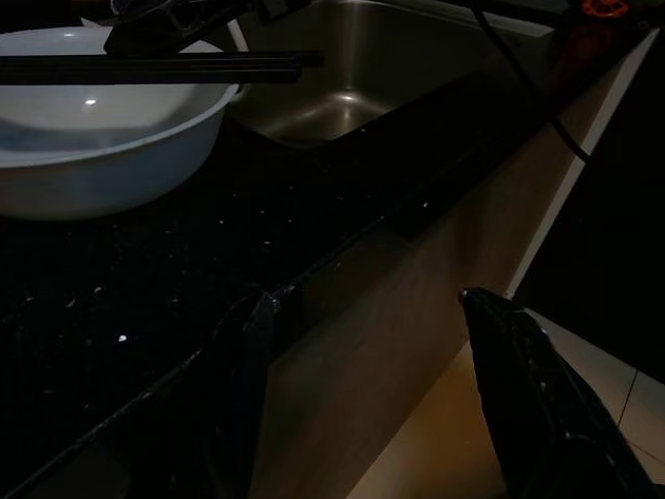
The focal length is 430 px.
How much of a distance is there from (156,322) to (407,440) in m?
0.857

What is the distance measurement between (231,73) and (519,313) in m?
0.176

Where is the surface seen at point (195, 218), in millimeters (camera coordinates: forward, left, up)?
(189, 62, 14)

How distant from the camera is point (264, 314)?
98mm

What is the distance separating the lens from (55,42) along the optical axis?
0.246 m

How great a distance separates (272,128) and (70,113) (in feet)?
1.333

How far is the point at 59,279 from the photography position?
159 mm

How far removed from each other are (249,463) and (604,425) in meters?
0.063

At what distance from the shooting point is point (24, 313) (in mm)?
145

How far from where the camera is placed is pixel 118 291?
0.156 meters

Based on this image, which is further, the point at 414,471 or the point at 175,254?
the point at 414,471

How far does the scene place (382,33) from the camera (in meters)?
0.648

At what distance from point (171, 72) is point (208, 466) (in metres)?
0.187

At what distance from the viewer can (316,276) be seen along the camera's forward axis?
0.587 ft

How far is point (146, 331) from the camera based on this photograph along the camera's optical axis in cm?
14.6

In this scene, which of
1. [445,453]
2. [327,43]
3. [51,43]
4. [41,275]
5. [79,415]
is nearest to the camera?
[79,415]

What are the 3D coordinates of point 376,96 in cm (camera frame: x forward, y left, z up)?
(69.2, -7.3, 25.5)

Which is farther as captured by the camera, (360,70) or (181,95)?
(360,70)

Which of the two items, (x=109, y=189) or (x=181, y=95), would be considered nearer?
(x=109, y=189)

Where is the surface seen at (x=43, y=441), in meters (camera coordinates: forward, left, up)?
(0.116, 0.080, -0.053)

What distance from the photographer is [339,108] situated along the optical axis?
2.307 ft

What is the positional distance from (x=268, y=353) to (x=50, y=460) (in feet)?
0.226

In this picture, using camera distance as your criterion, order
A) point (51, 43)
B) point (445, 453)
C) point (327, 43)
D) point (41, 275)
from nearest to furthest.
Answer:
point (41, 275) → point (51, 43) → point (327, 43) → point (445, 453)
